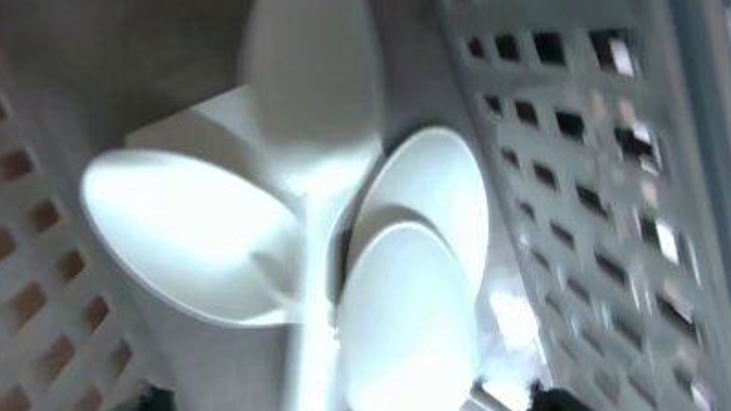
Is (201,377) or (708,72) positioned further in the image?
(201,377)

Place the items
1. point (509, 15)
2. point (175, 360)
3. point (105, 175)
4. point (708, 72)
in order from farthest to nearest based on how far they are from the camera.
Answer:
point (175, 360)
point (105, 175)
point (509, 15)
point (708, 72)

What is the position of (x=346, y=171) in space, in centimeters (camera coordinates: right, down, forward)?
(-0.5, -0.8, 14.8)

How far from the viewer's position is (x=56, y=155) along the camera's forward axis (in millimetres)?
151

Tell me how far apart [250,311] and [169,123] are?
5.2cm

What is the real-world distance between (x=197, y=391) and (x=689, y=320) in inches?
5.16

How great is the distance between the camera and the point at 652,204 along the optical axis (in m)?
0.091

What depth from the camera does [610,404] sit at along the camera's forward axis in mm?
138

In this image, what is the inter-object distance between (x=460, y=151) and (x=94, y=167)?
90 millimetres

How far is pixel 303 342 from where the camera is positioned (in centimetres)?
16.8

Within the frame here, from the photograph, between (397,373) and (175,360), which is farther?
(175,360)

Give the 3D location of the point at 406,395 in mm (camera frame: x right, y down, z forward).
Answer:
(10, 46, 144)

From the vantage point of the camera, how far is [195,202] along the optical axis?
14.8 cm

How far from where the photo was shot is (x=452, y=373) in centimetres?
14.6

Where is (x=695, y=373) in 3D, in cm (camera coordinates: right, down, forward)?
(5.3, 2.7, 9.7)

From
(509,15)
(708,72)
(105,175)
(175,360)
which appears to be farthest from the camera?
(175,360)

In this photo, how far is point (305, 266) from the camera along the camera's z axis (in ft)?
0.504

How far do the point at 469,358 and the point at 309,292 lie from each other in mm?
44

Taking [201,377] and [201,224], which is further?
[201,377]

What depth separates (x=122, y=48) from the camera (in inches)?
5.82

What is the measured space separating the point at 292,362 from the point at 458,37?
0.324 feet

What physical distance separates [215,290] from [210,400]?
0.136 ft

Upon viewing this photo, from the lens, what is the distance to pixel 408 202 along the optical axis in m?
0.152
